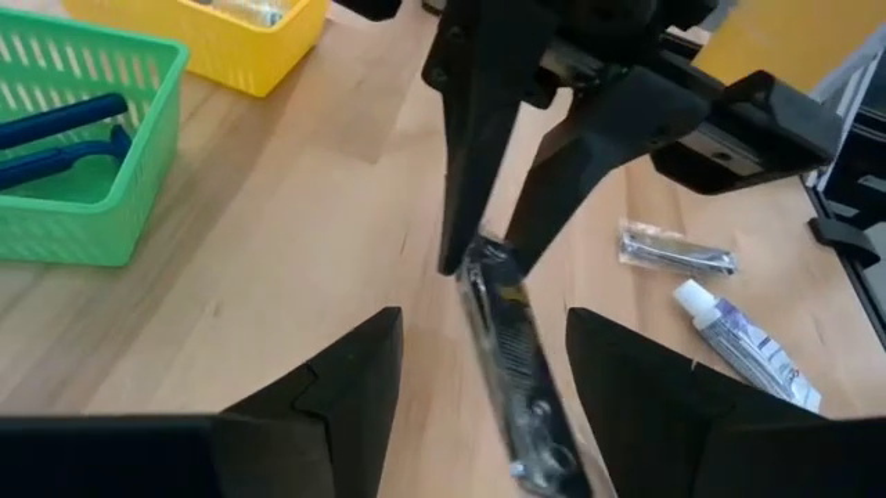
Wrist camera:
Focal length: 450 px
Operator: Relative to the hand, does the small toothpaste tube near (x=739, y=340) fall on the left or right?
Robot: right
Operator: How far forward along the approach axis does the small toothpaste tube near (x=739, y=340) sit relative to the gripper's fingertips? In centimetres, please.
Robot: 13.1
